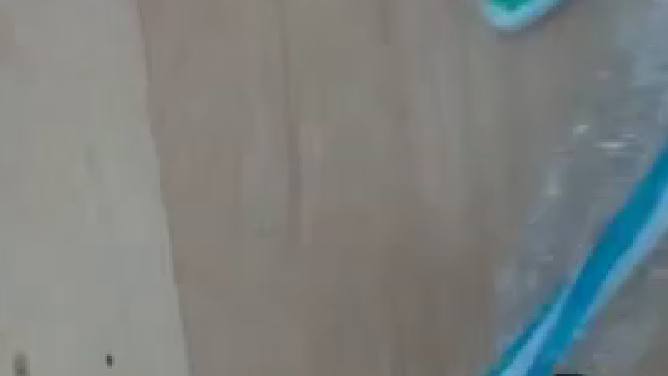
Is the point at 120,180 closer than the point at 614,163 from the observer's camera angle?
No

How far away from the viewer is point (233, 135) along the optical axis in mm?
150

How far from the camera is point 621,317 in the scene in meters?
0.133

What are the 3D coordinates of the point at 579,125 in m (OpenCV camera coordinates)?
(0.040, -0.010, 0.134)

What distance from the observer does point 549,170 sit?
135mm

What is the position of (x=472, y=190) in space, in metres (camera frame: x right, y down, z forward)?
(0.024, 0.001, 0.139)

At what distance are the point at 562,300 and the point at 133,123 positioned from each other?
0.085m

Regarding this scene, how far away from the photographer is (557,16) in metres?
0.134

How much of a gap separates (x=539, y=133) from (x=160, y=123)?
69 mm

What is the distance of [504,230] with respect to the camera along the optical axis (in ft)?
0.451

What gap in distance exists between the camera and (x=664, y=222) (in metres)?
0.129

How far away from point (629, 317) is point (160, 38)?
0.319 ft

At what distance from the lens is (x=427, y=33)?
140 mm

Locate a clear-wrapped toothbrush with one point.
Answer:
(582, 292)

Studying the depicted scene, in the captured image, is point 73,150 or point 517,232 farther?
point 73,150

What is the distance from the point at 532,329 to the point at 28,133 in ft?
0.340

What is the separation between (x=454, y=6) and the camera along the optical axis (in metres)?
0.138
